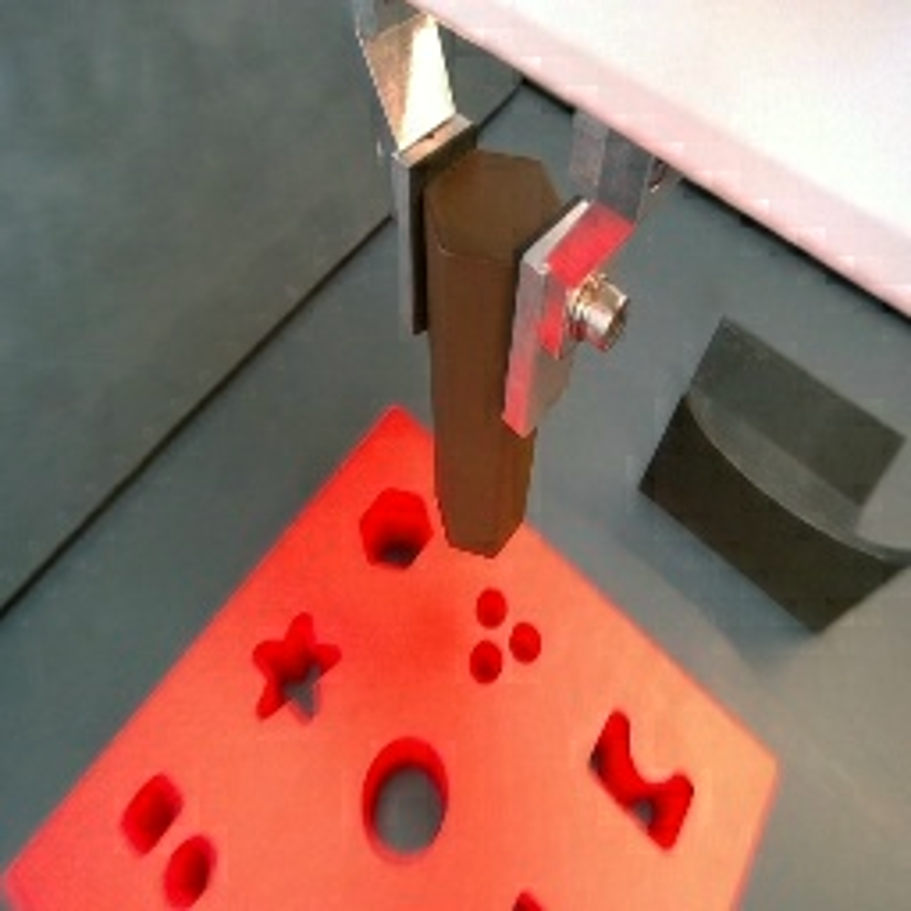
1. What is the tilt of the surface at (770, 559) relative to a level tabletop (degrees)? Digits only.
90
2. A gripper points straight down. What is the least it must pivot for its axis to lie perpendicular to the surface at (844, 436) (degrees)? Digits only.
51
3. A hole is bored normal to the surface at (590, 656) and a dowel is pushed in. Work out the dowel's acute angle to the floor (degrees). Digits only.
89
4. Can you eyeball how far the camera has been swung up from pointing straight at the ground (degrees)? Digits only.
33
